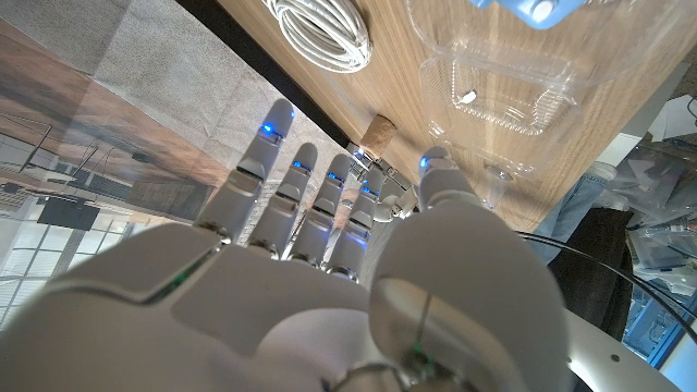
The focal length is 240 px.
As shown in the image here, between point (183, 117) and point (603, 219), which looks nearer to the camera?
point (183, 117)

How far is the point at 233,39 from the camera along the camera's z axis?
0.58 m

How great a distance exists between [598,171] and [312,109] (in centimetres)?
139.1

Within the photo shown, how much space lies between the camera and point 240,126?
0.67m

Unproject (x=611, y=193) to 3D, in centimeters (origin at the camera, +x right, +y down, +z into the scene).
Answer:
(160.3, -4.6, 144.7)

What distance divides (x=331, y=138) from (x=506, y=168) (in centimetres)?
67.7

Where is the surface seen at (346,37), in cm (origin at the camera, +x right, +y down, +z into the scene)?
(0.4, -18.1, 28.8)

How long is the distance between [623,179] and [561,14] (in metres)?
1.89

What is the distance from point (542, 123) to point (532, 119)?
0.01 m

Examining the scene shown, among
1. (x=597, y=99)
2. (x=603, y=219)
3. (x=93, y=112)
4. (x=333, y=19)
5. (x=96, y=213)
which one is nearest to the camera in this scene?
(x=597, y=99)

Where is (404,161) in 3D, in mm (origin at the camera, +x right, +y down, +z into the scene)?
(204, -124, 811)

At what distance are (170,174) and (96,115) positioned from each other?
0.17 meters

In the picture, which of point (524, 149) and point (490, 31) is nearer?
point (490, 31)

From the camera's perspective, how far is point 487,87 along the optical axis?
26.3 cm

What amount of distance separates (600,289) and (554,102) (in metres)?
1.88

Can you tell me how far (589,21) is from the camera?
15.5 cm

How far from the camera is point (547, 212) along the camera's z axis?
1.551 ft

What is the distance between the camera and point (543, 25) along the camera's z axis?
114mm

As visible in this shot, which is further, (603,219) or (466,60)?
(603,219)

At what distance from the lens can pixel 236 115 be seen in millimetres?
648

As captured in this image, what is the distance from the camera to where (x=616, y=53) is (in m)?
0.16

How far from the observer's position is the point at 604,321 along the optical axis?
1.41 metres

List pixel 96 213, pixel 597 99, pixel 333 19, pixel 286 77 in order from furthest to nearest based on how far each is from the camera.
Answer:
1. pixel 286 77
2. pixel 96 213
3. pixel 333 19
4. pixel 597 99
